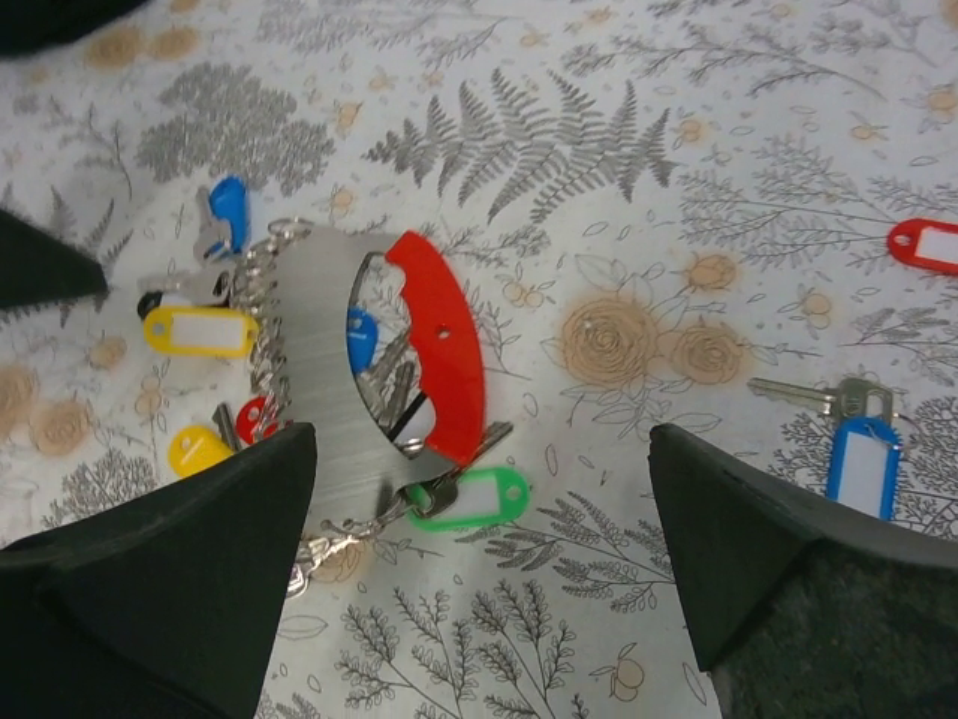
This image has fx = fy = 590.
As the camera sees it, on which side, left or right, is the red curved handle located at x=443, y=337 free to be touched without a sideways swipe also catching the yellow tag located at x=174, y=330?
right

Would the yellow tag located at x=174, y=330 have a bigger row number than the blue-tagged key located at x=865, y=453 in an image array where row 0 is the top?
no

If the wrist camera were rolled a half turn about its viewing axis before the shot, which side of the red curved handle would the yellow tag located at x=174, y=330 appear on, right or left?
right

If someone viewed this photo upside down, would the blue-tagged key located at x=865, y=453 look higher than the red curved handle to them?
yes

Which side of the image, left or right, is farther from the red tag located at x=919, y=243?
left

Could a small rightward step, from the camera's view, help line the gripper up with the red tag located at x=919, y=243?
yes

